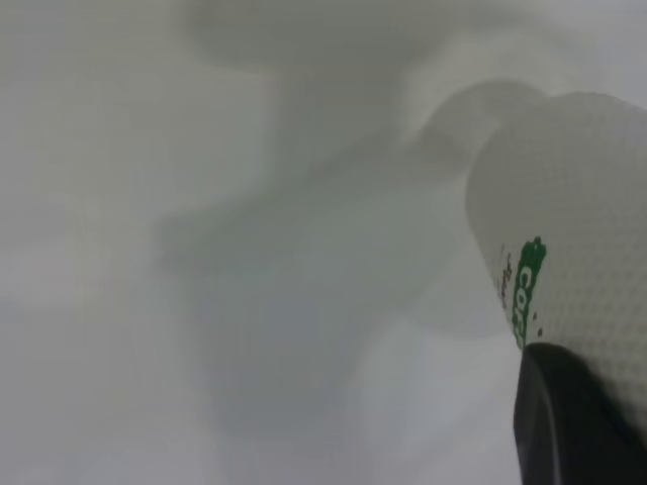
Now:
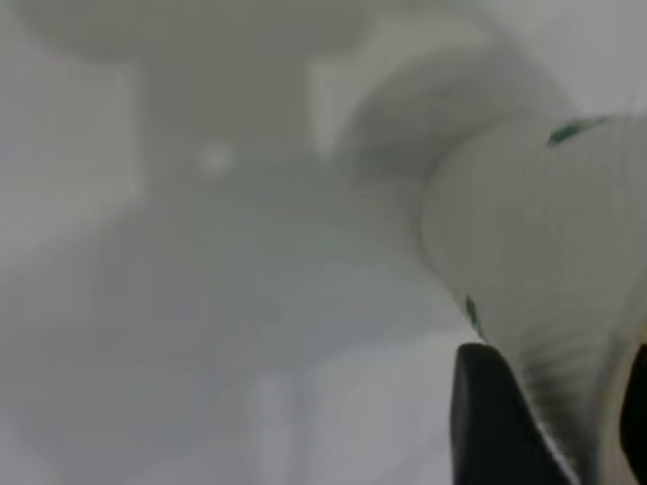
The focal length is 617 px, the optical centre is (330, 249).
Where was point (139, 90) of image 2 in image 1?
[193, 49]
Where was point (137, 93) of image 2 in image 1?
[192, 52]
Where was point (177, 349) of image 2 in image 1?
[224, 264]
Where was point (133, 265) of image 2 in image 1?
[189, 193]
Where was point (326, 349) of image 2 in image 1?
[347, 272]
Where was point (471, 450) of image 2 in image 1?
on the gripper
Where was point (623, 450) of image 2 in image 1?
on the gripper
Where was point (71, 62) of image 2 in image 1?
[142, 27]
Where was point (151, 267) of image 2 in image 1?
[203, 195]
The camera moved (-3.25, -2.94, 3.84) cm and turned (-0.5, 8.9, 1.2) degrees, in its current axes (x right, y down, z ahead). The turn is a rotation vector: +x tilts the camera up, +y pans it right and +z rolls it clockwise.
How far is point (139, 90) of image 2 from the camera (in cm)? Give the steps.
Same point in image 1: (193, 49)
Lens distortion: small
Corrected for the turn = (193, 49) rotated by (0.5, -8.9, -1.2) degrees = (83, 37)
Shift in x = 83 − 139 = -56 px
Pixels from centre = 83 − 330 = -247 px
Depth = (focal length × move right − pixels from centre × move ahead) ÷ shift = (617 × (-3.25) − (-247) × 3.84) ÷ (-56) = (-2005.25 − (-948.48)) ÷ (-56) = -1056.77 ÷ (-56) = 18.9 cm
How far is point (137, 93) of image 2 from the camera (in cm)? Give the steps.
Same point in image 1: (192, 52)
Lens distortion: small
Corrected for the turn = (192, 52) rotated by (0.5, -8.9, -1.2) degrees = (82, 40)
Shift in x = 82 − 137 = -55 px
Pixels from centre = 82 − 330 = -248 px
Depth = (focal length × move right − pixels from centre × move ahead) ÷ shift = (617 × (-3.25) − (-248) × 3.84) ÷ (-55) = (-2005.25 − (-952.32)) ÷ (-55) = -1052.93 ÷ (-55) = 19.1 cm
